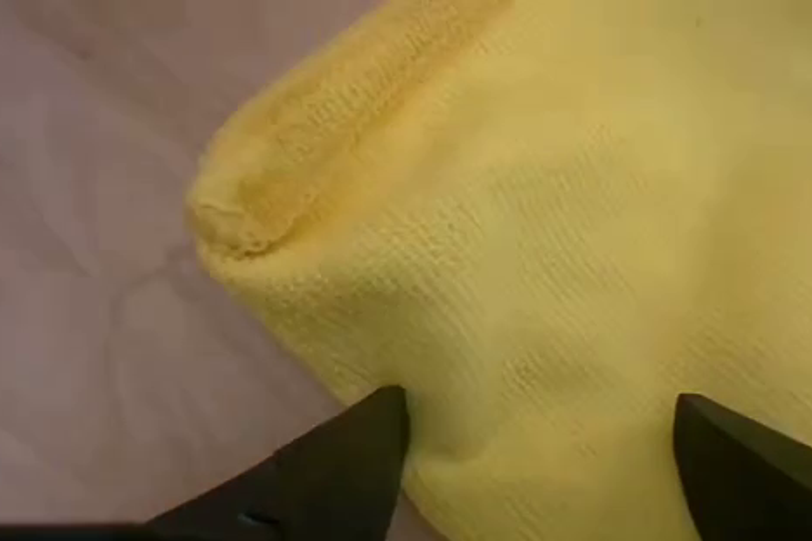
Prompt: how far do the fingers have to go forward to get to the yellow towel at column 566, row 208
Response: ~2.3 centimeters.

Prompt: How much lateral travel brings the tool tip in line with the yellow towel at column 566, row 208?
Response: Right: 0.5 centimeters.

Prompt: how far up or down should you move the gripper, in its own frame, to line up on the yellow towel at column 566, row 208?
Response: Up: 3.5 centimeters.

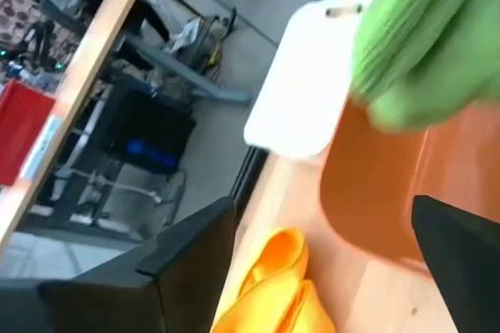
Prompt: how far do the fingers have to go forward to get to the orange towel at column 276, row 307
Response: ~15.4 centimeters.

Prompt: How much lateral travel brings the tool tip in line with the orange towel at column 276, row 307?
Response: Left: 2.8 centimeters.

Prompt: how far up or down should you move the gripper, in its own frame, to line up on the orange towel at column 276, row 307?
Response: Down: 19.3 centimeters.

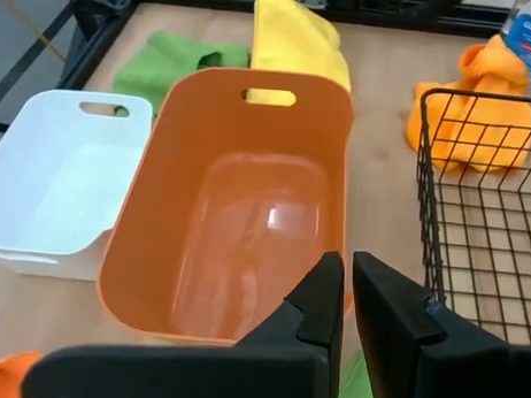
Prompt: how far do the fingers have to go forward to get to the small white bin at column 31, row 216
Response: ~27.6 centimeters.

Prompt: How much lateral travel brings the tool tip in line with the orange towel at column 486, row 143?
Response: Right: 21.3 centimeters.

